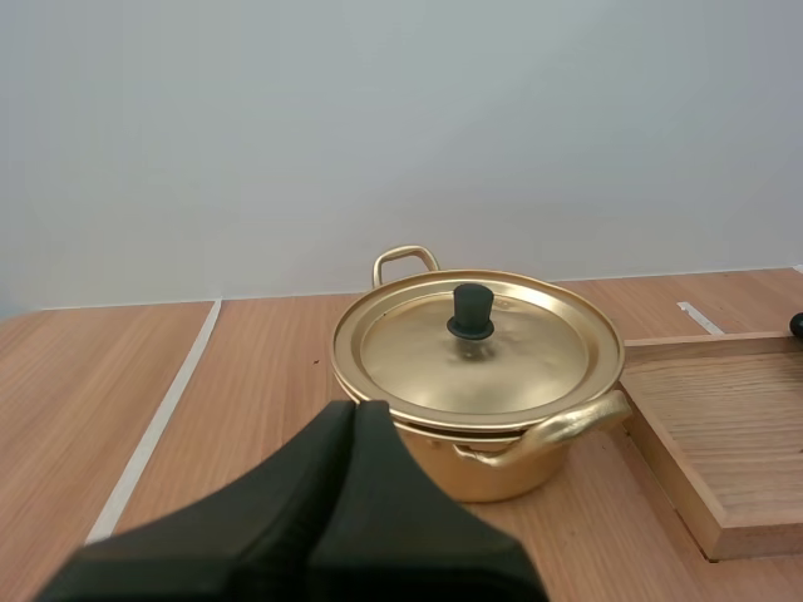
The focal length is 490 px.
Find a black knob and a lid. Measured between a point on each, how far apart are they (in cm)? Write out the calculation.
Black knob: at (472, 325), depth ≈ 28.6 cm
Lid: at (467, 350), depth ≈ 27.6 cm
Gap in the image plane ≈ 1.4 cm
Depth gap = 28.6 - 27.6 = 1.0 cm
Distance = √(gap in the image plane² + depth gap²) = √(1.4² + 1.0²) = 1.7 cm
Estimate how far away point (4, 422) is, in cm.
34.5
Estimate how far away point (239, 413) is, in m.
0.349
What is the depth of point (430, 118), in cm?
42.7
